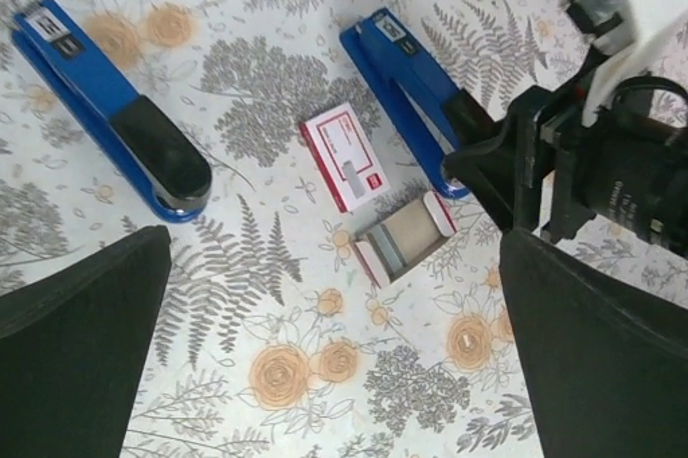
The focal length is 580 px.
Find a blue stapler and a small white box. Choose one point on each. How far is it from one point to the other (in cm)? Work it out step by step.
Blue stapler: at (410, 82), depth: about 39.6 cm
Small white box: at (335, 136), depth: about 39.9 cm
Offset in the image plane: about 6.3 cm
Depth offset = 39.9 - 39.6 = 0.3 cm
Distance = sqrt(offset in the image plane^2 + depth offset^2) = sqrt(6.3^2 + 0.3^2) = 6.3 cm
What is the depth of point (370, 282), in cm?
40.6
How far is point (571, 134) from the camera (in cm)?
27.6
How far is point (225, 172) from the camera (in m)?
0.378
